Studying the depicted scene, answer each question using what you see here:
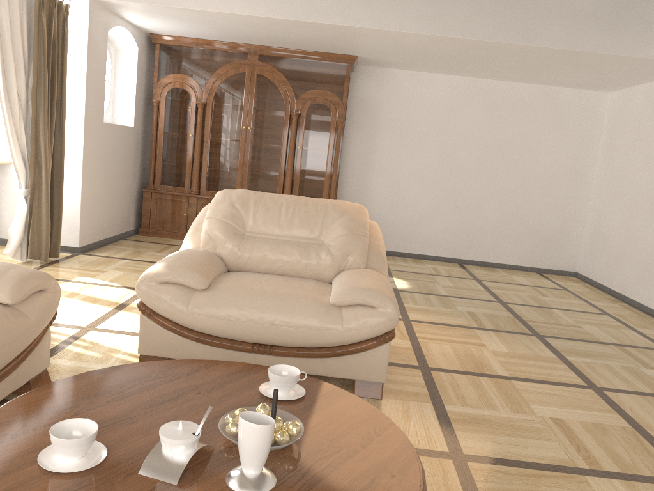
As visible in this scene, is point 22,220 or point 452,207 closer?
point 22,220

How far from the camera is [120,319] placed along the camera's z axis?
3588 mm

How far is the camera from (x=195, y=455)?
4.60 ft

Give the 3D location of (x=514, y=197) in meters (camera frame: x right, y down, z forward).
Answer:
(2.35, -0.60, 7.11)

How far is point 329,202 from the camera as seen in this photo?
3435 mm

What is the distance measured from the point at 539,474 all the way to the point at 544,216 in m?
5.37

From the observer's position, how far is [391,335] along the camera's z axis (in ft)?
9.03

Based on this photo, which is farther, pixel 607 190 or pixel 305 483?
pixel 607 190

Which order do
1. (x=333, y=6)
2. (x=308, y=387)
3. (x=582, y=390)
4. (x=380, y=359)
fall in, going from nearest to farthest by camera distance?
(x=308, y=387) < (x=380, y=359) < (x=582, y=390) < (x=333, y=6)

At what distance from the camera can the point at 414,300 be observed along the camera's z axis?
4968 mm

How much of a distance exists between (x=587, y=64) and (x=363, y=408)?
494 centimetres

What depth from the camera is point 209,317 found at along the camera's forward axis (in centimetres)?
274

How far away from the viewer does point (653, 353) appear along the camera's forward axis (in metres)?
4.15

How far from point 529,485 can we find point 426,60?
16.2 ft

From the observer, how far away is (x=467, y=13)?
4.91m

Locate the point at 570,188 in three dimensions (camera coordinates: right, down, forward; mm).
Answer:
(3034, -706, 7071)

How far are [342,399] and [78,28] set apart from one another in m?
4.62

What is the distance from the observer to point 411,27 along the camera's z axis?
494 centimetres

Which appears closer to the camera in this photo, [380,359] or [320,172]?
[380,359]

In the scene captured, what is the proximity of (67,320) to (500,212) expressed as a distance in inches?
211

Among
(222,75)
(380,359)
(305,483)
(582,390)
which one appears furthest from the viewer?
(222,75)

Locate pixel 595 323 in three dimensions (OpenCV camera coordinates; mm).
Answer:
(2307, 672, 4865)

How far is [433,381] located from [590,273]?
4.56 metres
